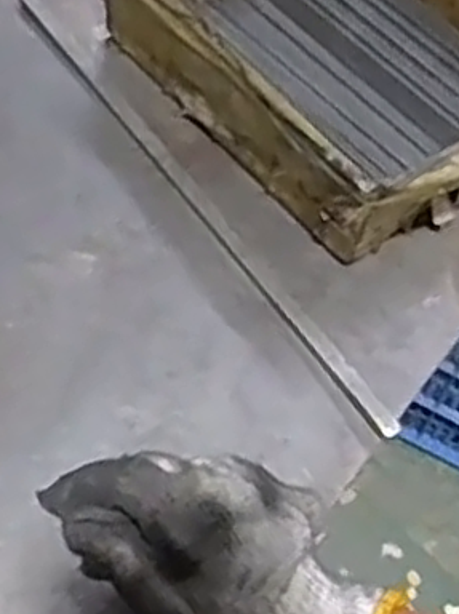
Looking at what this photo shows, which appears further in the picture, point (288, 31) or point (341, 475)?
point (288, 31)

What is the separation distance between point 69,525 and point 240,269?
179 millimetres

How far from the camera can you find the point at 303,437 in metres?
0.53

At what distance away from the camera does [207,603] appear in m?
0.43

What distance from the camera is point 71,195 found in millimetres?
580

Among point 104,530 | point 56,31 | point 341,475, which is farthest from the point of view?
point 56,31

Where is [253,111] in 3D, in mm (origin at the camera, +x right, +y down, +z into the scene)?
(13, -105, 551)

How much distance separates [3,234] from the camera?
0.57 meters

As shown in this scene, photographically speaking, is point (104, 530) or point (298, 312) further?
point (298, 312)

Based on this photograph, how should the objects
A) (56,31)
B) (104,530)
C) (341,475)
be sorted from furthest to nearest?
(56,31), (341,475), (104,530)

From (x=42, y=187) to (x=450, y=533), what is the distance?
0.82m

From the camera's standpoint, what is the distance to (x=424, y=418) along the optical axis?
125.6cm

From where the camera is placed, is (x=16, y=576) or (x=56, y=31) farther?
(x=56, y=31)

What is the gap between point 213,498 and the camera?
1.428ft

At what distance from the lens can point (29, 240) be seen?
0.56 metres

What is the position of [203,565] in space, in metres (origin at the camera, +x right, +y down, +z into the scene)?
(-0.011, 0.105, 0.431)

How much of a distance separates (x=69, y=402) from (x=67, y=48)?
0.24 meters

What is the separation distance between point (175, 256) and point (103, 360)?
0.240 feet

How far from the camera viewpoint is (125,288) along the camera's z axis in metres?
0.55

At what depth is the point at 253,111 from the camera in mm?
551

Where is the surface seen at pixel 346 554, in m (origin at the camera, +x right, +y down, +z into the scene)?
(0.135, 0.287, 1.239)

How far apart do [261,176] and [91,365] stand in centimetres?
15.1

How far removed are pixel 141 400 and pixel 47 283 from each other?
0.276ft
